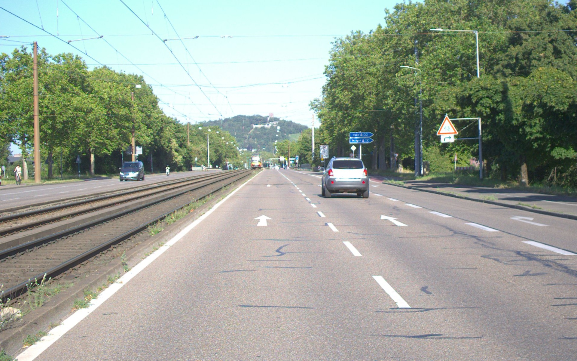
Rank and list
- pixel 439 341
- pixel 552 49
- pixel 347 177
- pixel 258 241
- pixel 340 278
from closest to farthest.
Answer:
pixel 439 341
pixel 340 278
pixel 258 241
pixel 347 177
pixel 552 49

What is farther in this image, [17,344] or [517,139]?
[517,139]

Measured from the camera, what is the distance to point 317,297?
11.7 metres

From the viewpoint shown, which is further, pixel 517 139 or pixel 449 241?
pixel 517 139

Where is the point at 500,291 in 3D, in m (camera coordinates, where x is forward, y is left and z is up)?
(12.10, -2.51, -1.34)

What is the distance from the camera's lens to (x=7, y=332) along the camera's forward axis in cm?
836

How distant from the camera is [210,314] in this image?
10405 mm

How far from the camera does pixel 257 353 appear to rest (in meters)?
8.18

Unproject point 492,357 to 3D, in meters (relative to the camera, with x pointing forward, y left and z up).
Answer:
(8.10, -1.62, -1.41)

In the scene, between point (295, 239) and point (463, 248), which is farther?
point (295, 239)

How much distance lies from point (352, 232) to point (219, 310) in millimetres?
11684

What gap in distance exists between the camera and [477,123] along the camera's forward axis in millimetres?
60165

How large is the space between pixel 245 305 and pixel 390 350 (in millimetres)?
2799

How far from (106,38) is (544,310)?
25.9m

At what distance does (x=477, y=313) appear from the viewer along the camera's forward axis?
408 inches

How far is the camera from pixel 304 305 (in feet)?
36.1

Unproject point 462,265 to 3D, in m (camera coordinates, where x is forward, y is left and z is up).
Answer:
(15.12, -2.58, -1.29)

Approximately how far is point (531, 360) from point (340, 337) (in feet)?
5.67

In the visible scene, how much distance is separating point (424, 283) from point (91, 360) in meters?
5.98

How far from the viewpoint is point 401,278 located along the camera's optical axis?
1339 centimetres

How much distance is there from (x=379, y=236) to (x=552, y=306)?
1011 cm

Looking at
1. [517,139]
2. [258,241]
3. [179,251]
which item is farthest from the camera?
[517,139]

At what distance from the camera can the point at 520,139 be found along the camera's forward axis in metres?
48.4
